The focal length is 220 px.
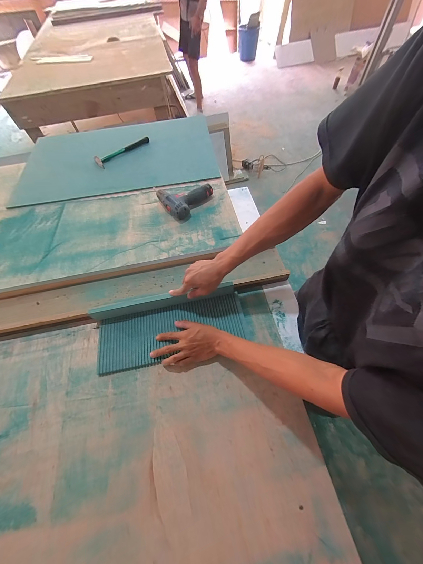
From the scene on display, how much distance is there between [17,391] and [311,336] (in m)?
0.729

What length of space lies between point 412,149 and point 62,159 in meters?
1.278

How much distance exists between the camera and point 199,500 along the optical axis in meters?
0.430

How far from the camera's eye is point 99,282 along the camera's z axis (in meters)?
0.675

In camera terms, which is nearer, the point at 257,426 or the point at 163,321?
the point at 257,426

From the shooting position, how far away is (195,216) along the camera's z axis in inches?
32.04

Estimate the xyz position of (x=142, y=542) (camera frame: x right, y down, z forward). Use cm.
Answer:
(-12.8, 48.5, 40.4)

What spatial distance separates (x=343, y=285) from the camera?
366mm

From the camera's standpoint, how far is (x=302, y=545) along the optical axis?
392 mm

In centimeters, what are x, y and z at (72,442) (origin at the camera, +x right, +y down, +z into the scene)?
(-31.2, 35.9, 48.6)

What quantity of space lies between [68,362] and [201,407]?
37.0 cm

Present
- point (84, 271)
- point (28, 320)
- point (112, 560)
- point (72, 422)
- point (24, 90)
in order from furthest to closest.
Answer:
point (24, 90)
point (84, 271)
point (28, 320)
point (72, 422)
point (112, 560)

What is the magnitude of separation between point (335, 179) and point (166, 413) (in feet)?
1.914

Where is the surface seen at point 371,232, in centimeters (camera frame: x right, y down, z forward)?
(19.7, -6.1, 26.7)

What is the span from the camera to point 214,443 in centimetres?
47.5

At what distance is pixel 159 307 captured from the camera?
627 mm

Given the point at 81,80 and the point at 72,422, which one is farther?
the point at 81,80

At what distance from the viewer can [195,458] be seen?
46.5cm

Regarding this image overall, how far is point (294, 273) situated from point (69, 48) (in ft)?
8.809

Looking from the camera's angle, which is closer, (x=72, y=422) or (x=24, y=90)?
(x=72, y=422)

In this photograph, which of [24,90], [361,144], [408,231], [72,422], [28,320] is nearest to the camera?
[408,231]

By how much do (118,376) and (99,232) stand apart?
524 millimetres

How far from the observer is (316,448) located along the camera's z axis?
0.464m
